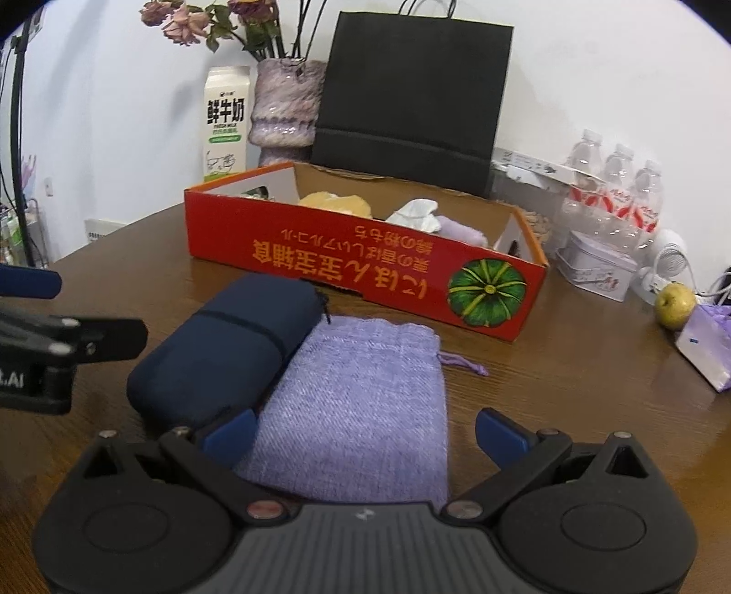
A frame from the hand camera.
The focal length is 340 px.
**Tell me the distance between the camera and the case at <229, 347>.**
17.2 cm.

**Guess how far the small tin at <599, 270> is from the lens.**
38.0 cm.

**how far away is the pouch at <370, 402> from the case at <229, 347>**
8.3 cm.

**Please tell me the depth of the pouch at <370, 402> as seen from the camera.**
18.4 cm.

